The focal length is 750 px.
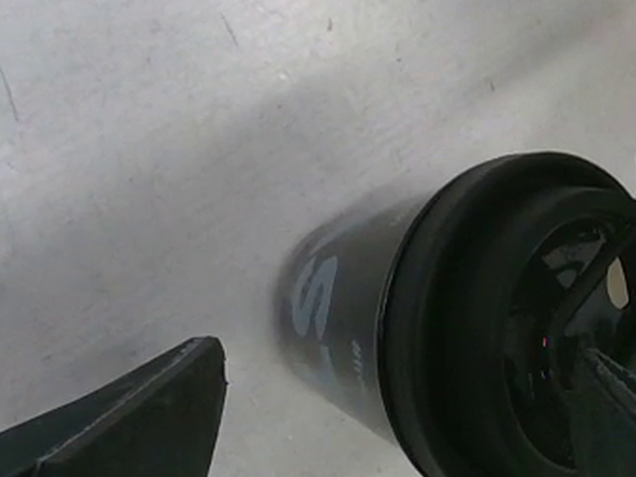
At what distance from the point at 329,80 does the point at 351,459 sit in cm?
13.2

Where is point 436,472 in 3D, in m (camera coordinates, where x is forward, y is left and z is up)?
(0.155, -0.026, -0.050)

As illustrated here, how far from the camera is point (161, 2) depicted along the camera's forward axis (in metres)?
0.235

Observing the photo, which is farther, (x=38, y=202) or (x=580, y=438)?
(x=38, y=202)

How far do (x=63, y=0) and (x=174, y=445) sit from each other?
14.8 centimetres

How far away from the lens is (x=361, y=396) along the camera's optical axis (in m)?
0.177

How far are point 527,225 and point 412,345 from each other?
3.5 cm

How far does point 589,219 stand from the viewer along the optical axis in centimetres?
16.1

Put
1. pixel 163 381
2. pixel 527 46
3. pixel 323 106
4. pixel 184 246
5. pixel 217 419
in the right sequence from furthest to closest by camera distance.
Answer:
pixel 527 46, pixel 323 106, pixel 184 246, pixel 217 419, pixel 163 381

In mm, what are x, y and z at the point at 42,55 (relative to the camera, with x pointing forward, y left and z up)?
(220, 76, 51)

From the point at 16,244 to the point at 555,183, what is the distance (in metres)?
0.146

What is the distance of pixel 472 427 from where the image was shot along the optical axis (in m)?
0.151

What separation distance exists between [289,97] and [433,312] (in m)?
0.120

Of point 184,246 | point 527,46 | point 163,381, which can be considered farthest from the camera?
point 527,46

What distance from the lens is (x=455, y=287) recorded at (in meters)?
0.154

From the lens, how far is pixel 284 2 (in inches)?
9.91

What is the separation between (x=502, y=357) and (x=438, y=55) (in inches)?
6.27

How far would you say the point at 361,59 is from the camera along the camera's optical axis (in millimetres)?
263

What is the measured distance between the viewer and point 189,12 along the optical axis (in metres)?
0.238

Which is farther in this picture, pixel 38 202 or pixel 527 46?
pixel 527 46

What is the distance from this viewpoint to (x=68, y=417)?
105 millimetres

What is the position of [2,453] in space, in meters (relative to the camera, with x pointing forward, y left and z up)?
(0.092, 0.037, -0.026)

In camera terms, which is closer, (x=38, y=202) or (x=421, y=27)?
(x=38, y=202)
